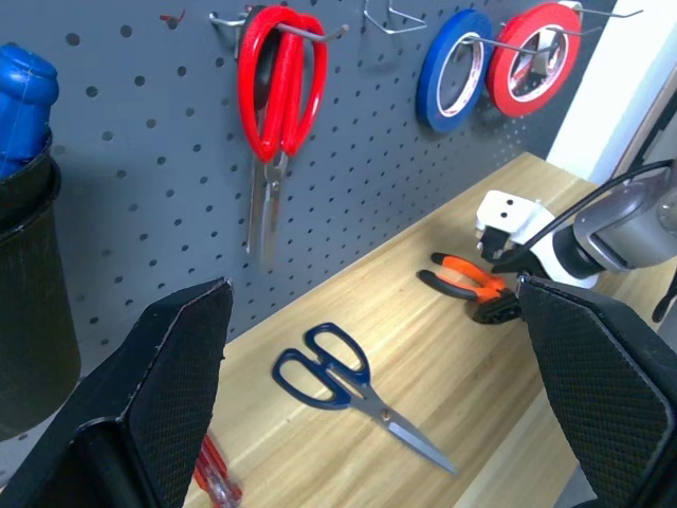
From where the picture was taken, the spot at <164, 243> is about 306 millimeters away.
Between the spot at <394, 476> and the spot at <295, 77>, the one that lies farther from the camera is the spot at <394, 476>.
In this image, the depth of the spot at <460, 419> is roughly 365 millimeters.
The vector from the spot at <164, 243> to the spot at <246, 247> has a length of 80 millimeters.
The spot at <246, 247> has a depth from the camera of 370 millimeters.
Relative to the camera, the spot at <245, 59> sits at a depth of 237 millimeters.
The estimated distance from the spot at <394, 476> to the spot at <369, 304> is 172 millimeters.
